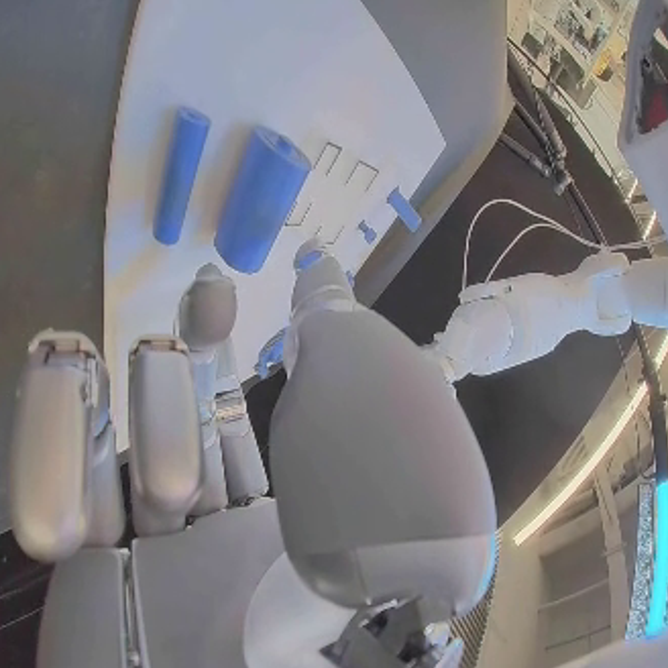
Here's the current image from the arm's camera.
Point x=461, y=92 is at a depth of 10.8 in.
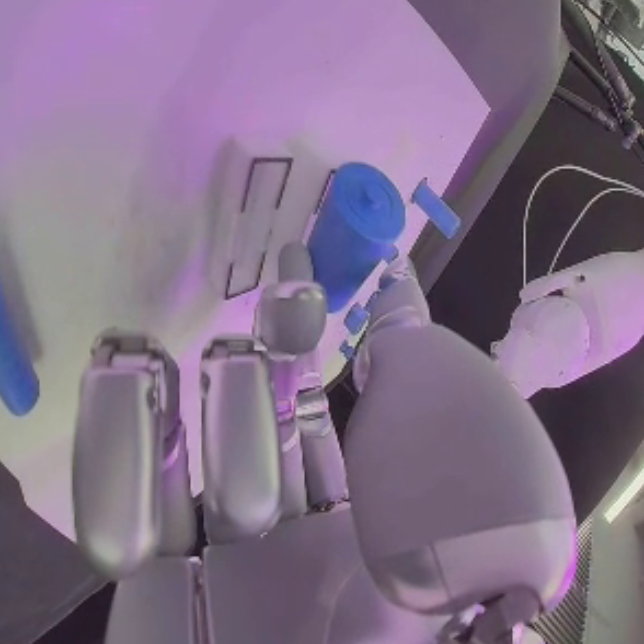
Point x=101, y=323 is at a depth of 3.8 in.
